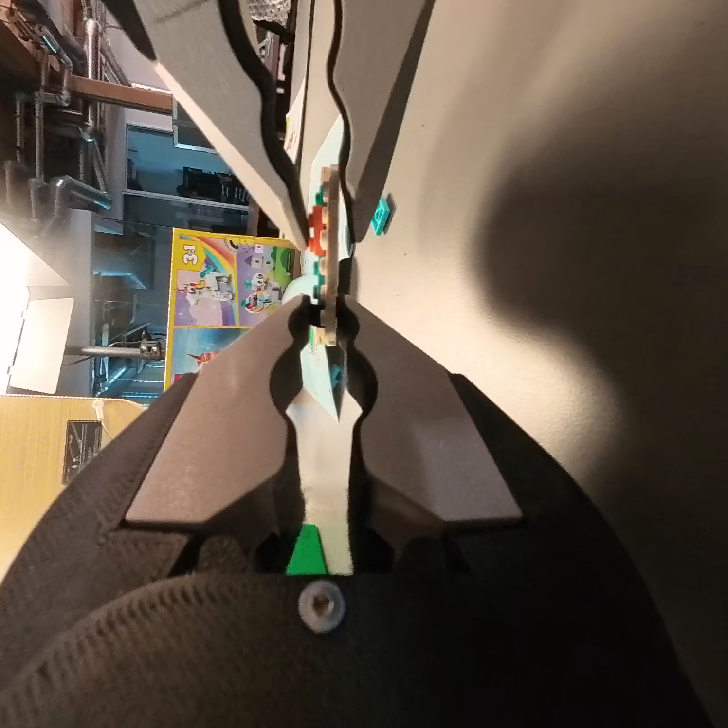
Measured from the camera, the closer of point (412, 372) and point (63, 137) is point (412, 372).
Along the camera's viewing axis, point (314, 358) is 31cm out.
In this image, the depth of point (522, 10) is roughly 12cm.
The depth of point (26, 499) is 41cm.
